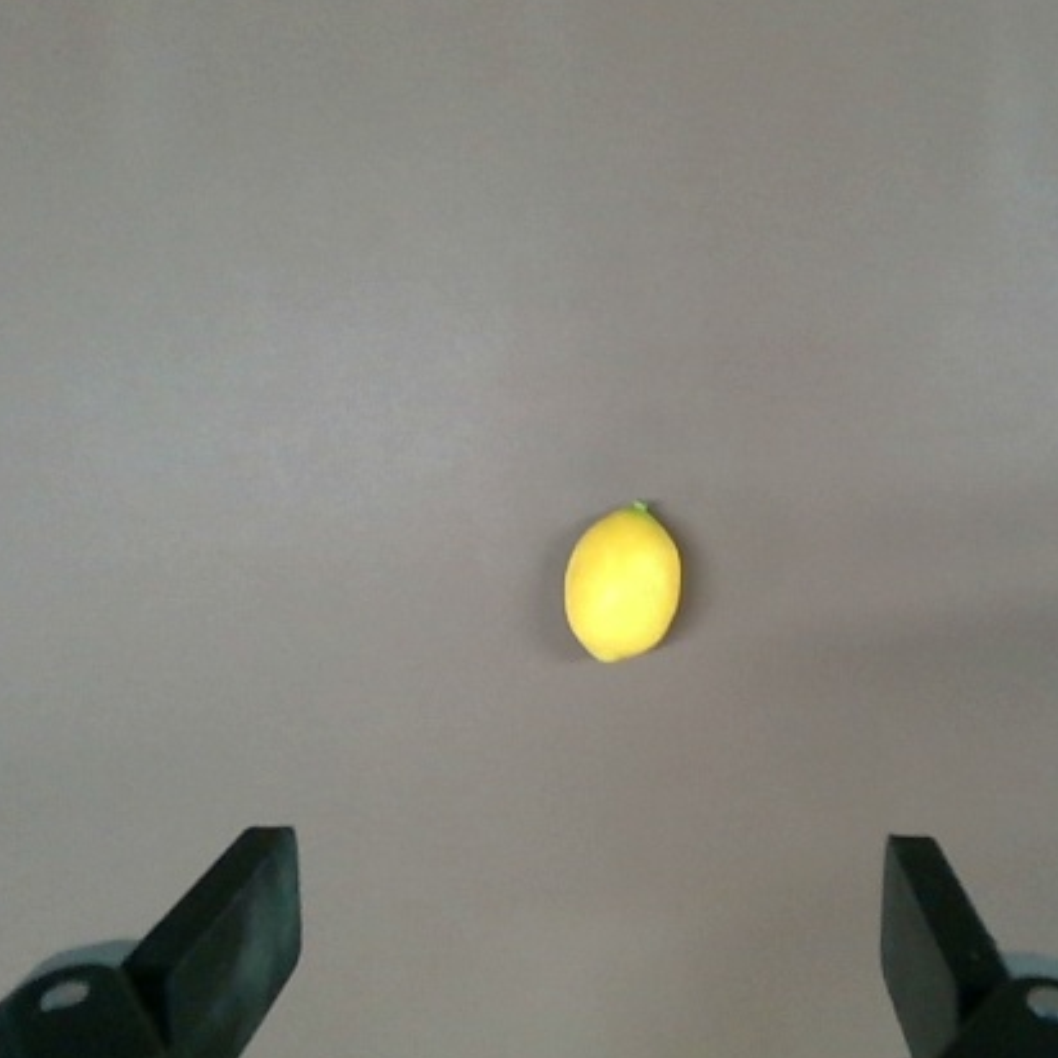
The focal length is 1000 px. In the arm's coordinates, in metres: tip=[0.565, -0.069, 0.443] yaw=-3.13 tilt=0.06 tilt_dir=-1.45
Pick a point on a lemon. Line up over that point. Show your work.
Lemon: pixel (627, 561)
Where the gripper would land: (642, 598)
Gap right in the image: about -0.008 m
Gap up in the image: about 0.020 m
Image right, in the arm's axes = (cos(yaw), sin(yaw)) = (cos(-3.13), sin(-3.13)) = (-1.000, -0.012)
Image up, in the arm's axes = (-sin(yaw), cos(yaw)) = (0.012, -1.000)
Move = gap right * image right + gap up * image up = -0.008 * (-1.000, -0.012) + 0.020 * (0.012, -1.000) = (0.008, -0.020) m
Target = tip + move = (0.565, -0.069) + (0.008, -0.020) = (0.573, -0.089) m
Distance to move = sqrt(0.008^2 + (-0.020)^2) = 0.022 m
Already lined up (within 0.02 m)? 0.022 >= 0.02, so no
